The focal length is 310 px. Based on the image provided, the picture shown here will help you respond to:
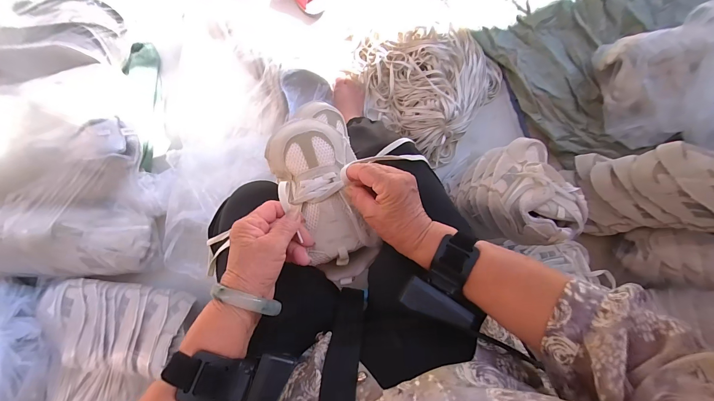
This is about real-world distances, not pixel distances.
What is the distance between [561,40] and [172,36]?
1113 millimetres

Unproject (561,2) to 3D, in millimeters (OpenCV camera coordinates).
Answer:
(580, -563, 867)

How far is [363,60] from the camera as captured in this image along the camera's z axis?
845 mm

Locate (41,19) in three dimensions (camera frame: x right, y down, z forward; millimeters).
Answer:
(-707, -407, 685)

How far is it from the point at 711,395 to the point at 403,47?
80.1 centimetres

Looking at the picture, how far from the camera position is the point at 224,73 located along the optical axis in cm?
74.6

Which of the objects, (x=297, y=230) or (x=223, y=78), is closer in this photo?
(x=297, y=230)

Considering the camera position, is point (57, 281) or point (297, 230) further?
point (57, 281)

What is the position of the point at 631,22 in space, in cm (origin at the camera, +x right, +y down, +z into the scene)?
(76.1, -49.4, 84.8)

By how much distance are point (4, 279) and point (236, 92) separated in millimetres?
646

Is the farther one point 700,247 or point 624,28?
point 624,28

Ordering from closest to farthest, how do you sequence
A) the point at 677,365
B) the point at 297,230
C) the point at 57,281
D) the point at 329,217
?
1. the point at 677,365
2. the point at 297,230
3. the point at 329,217
4. the point at 57,281

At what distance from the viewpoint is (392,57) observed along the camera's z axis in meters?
0.799

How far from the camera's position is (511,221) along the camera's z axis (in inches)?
19.19

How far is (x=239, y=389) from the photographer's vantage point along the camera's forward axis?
10.18 inches

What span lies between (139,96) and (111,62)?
0.304 ft

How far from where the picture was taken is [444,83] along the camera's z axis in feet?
2.543

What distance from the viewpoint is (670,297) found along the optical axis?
0.686m

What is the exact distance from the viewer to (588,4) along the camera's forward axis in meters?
0.906

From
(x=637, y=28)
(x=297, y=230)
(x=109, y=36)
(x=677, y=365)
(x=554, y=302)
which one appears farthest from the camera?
(x=637, y=28)

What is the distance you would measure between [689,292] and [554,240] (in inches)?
20.13

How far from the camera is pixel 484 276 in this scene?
0.283 m

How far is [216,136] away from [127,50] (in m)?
0.339
